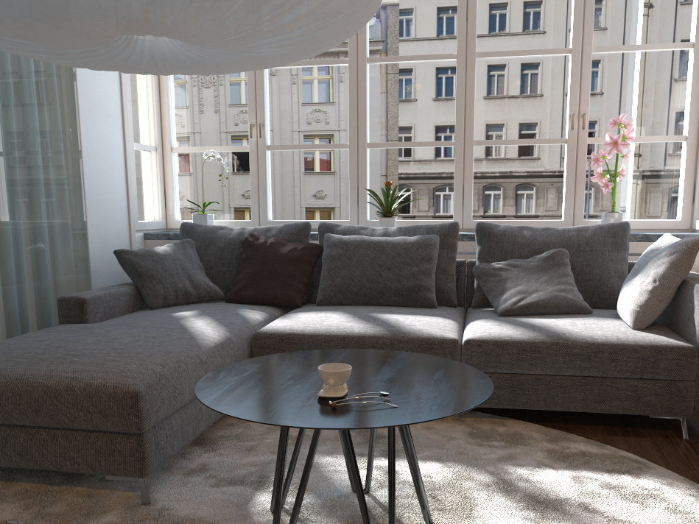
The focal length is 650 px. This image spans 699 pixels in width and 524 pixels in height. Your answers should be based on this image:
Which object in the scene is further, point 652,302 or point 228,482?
point 652,302

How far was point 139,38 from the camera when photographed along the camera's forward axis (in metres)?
2.17

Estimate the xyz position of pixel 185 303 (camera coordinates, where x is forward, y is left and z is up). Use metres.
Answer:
(3.60, 0.90, -0.23)

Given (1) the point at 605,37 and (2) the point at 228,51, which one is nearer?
(2) the point at 228,51

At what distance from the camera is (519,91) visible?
55.8 m

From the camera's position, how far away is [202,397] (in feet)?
5.55

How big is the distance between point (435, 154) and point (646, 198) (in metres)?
18.1

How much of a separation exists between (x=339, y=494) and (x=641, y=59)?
178ft

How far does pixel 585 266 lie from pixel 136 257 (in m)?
2.41

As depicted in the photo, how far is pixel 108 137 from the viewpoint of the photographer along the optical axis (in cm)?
397

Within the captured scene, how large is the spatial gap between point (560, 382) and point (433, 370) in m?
1.01

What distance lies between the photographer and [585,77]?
4043 mm

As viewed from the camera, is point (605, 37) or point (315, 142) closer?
point (605, 37)

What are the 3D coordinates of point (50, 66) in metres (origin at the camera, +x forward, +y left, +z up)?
(3.46, 1.53, 1.00)

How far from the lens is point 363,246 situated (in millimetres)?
3611

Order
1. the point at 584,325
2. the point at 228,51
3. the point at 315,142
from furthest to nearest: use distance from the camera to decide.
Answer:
the point at 315,142 > the point at 584,325 > the point at 228,51

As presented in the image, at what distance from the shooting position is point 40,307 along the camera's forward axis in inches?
131

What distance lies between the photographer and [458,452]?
250cm

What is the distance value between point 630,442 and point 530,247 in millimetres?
1232

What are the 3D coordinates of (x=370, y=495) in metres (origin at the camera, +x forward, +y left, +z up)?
(2.12, -0.07, -0.78)

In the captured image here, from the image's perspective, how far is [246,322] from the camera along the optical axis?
312 centimetres

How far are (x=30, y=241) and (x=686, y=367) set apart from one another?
3.07m

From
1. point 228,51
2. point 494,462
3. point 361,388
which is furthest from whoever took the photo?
point 494,462
